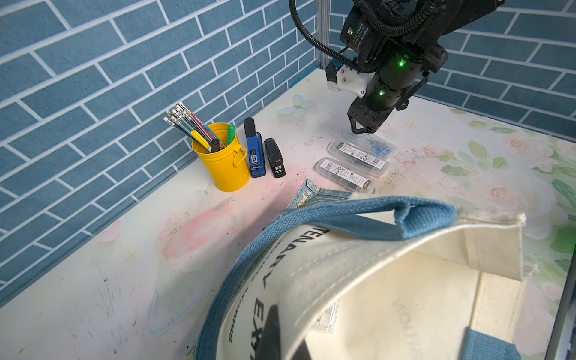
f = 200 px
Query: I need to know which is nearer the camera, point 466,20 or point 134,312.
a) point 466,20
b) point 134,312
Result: a
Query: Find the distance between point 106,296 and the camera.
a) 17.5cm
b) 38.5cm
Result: b
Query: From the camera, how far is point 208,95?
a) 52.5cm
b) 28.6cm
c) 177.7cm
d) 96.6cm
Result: a
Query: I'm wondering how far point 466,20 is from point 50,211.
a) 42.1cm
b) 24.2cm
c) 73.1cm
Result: c
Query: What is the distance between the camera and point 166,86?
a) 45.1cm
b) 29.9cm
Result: a
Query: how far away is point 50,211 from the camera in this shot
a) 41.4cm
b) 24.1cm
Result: a
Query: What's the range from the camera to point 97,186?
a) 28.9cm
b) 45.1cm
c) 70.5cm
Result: b
